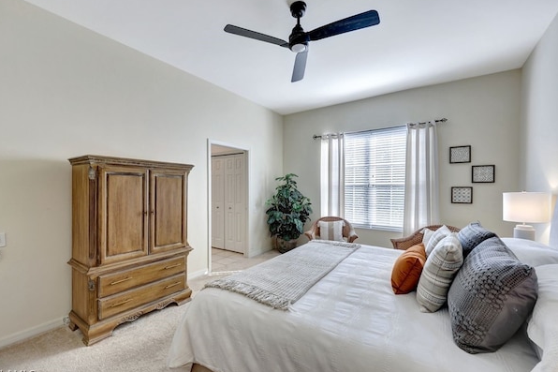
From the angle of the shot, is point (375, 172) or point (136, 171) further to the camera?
point (375, 172)

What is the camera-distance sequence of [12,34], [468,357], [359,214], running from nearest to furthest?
[468,357]
[12,34]
[359,214]

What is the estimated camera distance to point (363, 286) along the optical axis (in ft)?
5.75

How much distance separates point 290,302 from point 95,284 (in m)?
1.82

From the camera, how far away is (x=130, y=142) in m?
2.87

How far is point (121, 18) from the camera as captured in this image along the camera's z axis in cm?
234

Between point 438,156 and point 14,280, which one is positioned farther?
point 438,156

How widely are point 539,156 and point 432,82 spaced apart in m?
1.74

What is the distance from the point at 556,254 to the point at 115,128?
3.89 metres

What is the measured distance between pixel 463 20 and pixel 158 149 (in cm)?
361

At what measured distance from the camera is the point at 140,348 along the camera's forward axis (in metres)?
2.02

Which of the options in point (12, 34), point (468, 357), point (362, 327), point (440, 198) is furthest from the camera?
point (440, 198)

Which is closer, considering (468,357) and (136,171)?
(468,357)

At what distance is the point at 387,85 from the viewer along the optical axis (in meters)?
3.97

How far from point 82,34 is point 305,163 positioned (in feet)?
12.9

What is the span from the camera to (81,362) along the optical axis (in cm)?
184

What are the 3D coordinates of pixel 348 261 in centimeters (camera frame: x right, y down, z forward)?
(64, 70, 231)

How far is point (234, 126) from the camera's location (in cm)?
430

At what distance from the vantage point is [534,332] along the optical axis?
3.11 ft

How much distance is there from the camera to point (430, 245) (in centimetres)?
187

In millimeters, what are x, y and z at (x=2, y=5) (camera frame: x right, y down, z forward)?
(-2329, -1520, 1995)

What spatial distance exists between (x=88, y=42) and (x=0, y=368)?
2.94 meters

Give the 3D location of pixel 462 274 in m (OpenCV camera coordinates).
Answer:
(0.93, 0.45, 1.29)
